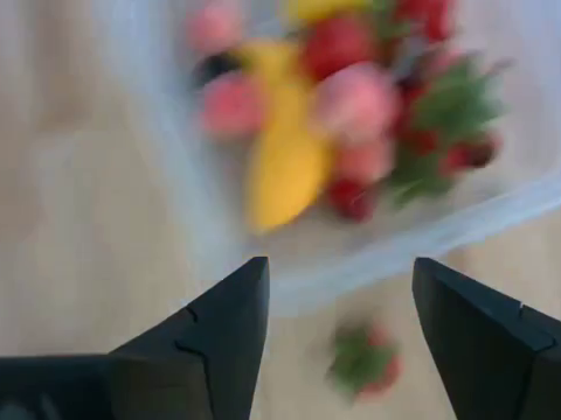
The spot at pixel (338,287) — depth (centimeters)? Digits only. 20.3
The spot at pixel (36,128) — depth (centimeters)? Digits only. 22.1
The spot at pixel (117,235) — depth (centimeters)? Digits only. 21.6
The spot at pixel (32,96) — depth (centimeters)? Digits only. 22.1
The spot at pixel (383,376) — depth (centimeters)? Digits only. 19.9
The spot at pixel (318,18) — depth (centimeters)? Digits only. 17.4
